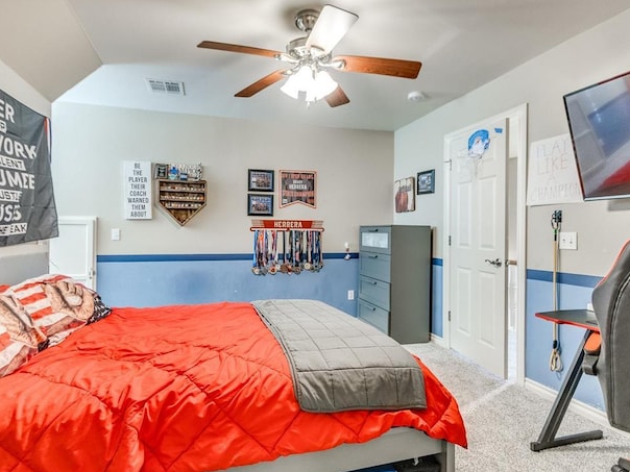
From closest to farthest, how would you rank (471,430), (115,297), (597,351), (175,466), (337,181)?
(175,466) < (597,351) < (471,430) < (115,297) < (337,181)

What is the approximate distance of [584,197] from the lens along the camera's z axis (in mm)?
2215

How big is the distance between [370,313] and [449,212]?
4.55 ft

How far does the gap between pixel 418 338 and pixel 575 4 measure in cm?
296

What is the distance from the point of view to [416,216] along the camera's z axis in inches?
161

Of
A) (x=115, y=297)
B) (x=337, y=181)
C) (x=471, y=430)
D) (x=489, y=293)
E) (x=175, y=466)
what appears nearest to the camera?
(x=175, y=466)

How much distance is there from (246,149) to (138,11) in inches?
81.6

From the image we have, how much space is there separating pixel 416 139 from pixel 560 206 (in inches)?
76.4

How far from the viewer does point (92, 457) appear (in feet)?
3.64

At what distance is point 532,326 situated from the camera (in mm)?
2651

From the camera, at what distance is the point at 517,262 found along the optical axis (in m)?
2.75

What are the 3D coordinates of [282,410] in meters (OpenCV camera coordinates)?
(-0.12, 0.64, 1.30)

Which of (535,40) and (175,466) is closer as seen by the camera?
(175,466)

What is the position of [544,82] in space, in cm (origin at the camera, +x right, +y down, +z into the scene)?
(163, -109, 253)

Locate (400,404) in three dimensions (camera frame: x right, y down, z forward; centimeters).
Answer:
(34, 68, 143)

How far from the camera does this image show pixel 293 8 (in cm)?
199

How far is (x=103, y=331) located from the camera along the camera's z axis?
1844mm

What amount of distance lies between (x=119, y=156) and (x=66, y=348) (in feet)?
8.76

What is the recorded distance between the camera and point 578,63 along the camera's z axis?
232 centimetres

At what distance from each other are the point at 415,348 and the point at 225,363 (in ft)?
8.51

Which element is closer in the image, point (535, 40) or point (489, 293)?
point (535, 40)

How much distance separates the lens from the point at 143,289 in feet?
12.2

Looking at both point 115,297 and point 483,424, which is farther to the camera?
point 115,297
